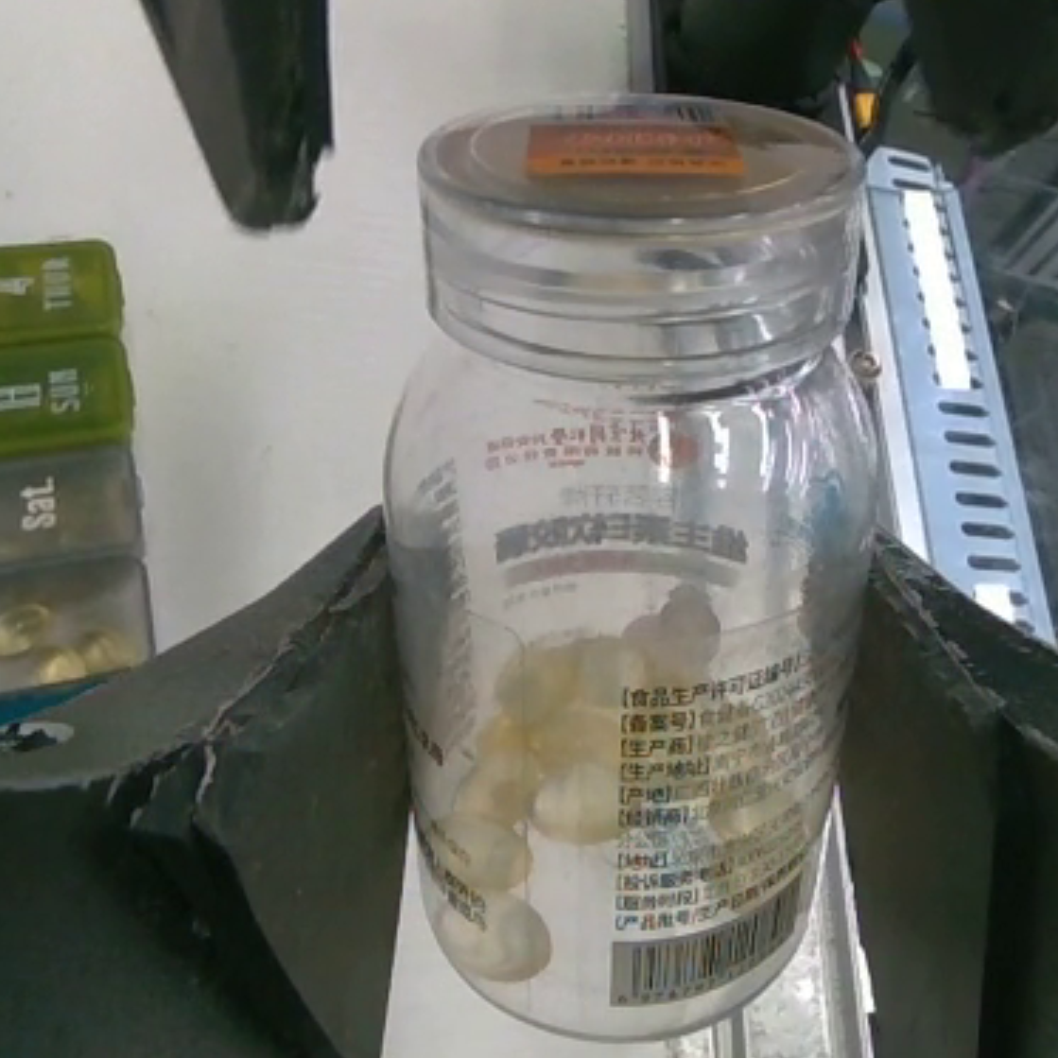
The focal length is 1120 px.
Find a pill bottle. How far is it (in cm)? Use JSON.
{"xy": [633, 466], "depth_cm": 9.1}
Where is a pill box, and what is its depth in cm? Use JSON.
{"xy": [46, 290], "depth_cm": 27.1}
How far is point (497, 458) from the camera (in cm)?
9.4
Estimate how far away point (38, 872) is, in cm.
5.1
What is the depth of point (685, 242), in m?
0.082
